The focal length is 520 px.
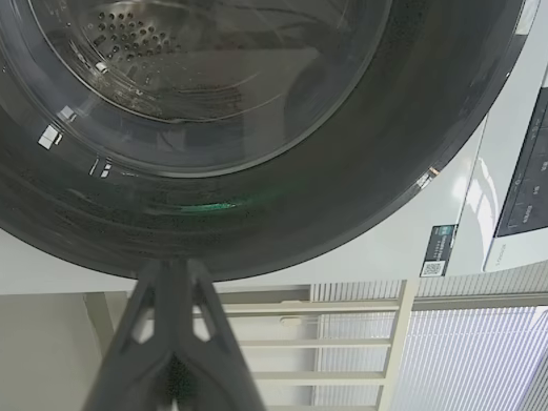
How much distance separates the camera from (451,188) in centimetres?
49.6

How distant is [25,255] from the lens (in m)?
0.486

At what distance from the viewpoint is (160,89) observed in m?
0.434

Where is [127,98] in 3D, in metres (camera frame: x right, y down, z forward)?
(-0.126, -0.094, 0.432)

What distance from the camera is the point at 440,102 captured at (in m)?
0.399

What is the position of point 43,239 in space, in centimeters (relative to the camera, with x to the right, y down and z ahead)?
(-19.8, 3.0, 42.0)

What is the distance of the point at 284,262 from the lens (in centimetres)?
45.0

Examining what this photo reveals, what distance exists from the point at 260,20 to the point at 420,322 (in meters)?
1.265

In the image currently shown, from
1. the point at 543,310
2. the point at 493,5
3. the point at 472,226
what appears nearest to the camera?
the point at 493,5

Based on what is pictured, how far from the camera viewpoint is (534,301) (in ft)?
4.941

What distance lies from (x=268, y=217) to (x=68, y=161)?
17.6cm

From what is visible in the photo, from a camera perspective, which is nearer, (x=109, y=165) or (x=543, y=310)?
(x=109, y=165)

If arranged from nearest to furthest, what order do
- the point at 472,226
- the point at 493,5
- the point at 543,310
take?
the point at 493,5 → the point at 472,226 → the point at 543,310

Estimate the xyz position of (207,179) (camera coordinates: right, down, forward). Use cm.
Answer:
(-5.5, -2.2, 43.3)

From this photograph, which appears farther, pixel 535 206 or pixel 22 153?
pixel 535 206

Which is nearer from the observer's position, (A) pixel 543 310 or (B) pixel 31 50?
(B) pixel 31 50

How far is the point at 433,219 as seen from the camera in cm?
51.4

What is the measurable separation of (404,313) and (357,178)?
110.1 centimetres

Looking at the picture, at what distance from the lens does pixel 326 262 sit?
0.530 metres

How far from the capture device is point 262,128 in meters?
0.437

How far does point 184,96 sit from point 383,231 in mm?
227

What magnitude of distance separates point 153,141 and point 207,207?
0.076m

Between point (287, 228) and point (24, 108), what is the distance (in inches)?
9.56
